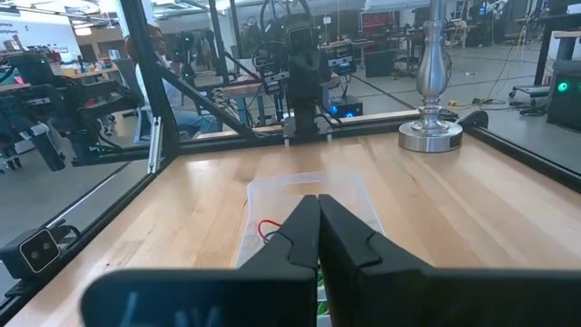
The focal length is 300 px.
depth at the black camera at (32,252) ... 35.9 cm
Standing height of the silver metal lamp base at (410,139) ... 3.5 cm
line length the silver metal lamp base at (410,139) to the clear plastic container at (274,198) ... 32.5 cm
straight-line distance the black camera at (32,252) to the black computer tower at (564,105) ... 348.7 cm
